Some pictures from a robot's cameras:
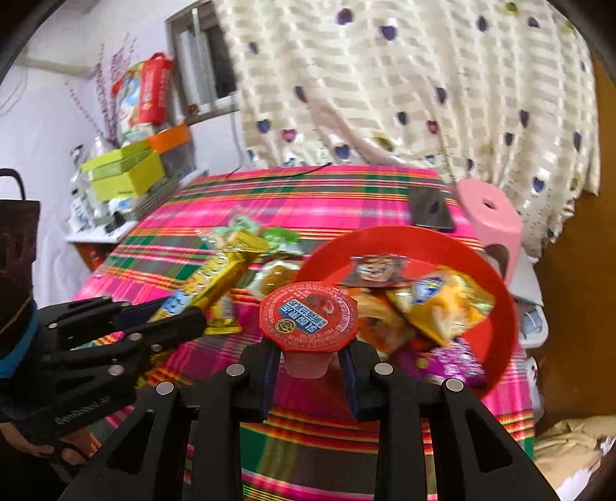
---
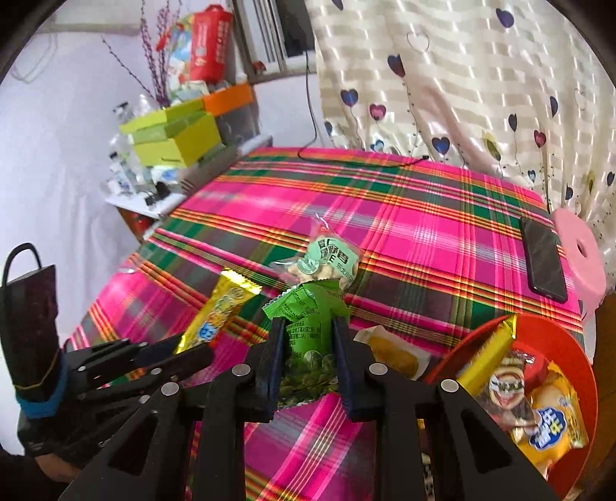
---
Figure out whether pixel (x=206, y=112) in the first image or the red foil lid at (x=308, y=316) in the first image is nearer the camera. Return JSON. {"answer": "red foil lid at (x=308, y=316) in the first image"}
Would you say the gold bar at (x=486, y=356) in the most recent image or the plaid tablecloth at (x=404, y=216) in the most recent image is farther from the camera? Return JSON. {"answer": "plaid tablecloth"}
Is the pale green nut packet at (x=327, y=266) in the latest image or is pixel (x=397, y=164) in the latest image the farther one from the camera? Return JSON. {"answer": "pixel (x=397, y=164) in the latest image"}
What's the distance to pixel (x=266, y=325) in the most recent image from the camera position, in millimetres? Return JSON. {"answer_mm": 246}
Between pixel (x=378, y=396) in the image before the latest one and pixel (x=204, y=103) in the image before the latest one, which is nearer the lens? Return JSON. {"answer": "pixel (x=378, y=396) in the image before the latest one"}
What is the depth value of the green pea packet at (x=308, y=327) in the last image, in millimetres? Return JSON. {"answer_mm": 110}
